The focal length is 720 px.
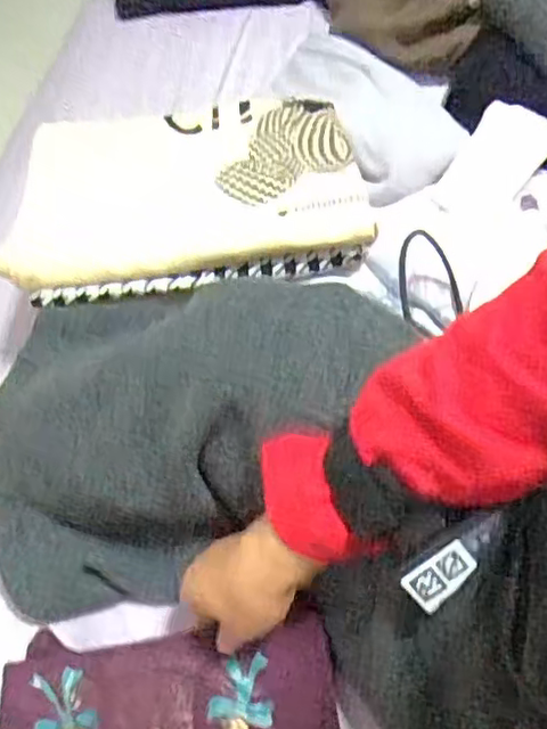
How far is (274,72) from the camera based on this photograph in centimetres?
79.8

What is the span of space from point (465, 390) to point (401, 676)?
17.9cm

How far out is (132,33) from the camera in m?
0.83

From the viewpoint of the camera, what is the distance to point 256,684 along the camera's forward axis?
1.487 ft

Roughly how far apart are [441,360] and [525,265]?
1.150 feet

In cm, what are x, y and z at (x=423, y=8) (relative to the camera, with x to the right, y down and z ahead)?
(14.5, -34.4, 71.6)

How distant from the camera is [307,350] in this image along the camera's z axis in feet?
1.38

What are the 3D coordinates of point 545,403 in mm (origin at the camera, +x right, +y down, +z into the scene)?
(117, 17, 309)

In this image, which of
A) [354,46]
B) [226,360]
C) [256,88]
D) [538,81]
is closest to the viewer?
[226,360]

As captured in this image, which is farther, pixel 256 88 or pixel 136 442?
pixel 256 88

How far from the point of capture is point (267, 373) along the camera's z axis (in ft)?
1.37

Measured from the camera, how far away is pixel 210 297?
0.45 metres

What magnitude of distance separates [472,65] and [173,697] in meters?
0.58

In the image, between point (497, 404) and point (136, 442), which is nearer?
point (497, 404)

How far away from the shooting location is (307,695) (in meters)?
0.45

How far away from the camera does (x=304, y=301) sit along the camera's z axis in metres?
0.44

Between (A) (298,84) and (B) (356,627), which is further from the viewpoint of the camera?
(A) (298,84)

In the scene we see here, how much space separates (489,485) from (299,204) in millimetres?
282

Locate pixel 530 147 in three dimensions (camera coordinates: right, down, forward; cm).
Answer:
(22.9, -19.3, 65.0)

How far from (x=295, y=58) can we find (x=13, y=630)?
23.74 inches

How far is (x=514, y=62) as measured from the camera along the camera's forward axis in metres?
0.65

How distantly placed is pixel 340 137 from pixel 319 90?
155 millimetres

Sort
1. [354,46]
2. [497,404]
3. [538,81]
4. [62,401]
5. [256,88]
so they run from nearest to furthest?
[497,404]
[62,401]
[538,81]
[354,46]
[256,88]
